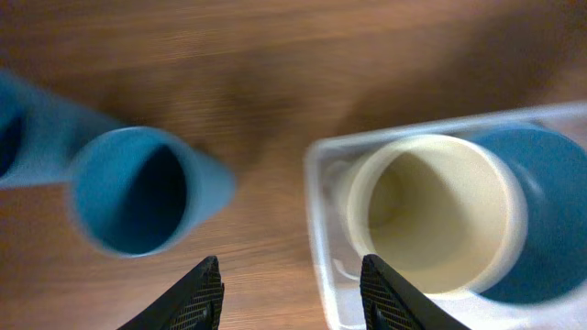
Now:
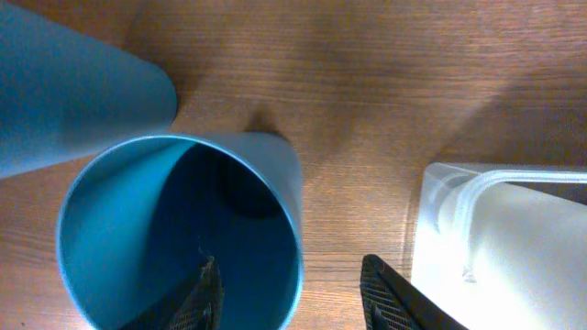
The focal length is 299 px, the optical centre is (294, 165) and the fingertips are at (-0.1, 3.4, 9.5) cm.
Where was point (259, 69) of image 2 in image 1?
[195, 116]
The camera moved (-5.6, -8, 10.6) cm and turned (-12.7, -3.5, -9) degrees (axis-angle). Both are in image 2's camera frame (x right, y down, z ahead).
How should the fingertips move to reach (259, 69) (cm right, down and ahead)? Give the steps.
Match in image 1: (195, 116)
Lens distortion: small
Without the rotation = (195, 116) rotated by (12.7, 3.5, 9) degrees = (223, 31)
Shift in y = 31 - 69 = -38 px
Pixels from centre = 31 - 165 = -134 px
Depth = (focal length * move down - pixels from centre * move ahead) / shift = (299 * (-8) - (-134) * 10.6) / (-38) = (-2392 - (-1420.4)) / (-38) = -971.6 / (-38) = 25.6 cm
Right of the camera ≈ -3.1 cm
Down from the camera ≈ -8.3 cm
From the fingertips = (right, down, depth) - fingertips = (-3.1, -8.3, 25.6) - (-0.1, 3.4, 9.5) = (-3.0, -11.7, 16.1) cm
Between the fingers? no
